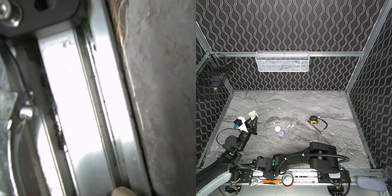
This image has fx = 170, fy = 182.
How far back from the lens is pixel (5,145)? 8.7 centimeters
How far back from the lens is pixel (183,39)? 8.5 centimeters
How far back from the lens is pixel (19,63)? 10.2 centimeters
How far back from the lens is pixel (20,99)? 8.4 centimeters
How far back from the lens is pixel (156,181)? 9.0 centimeters
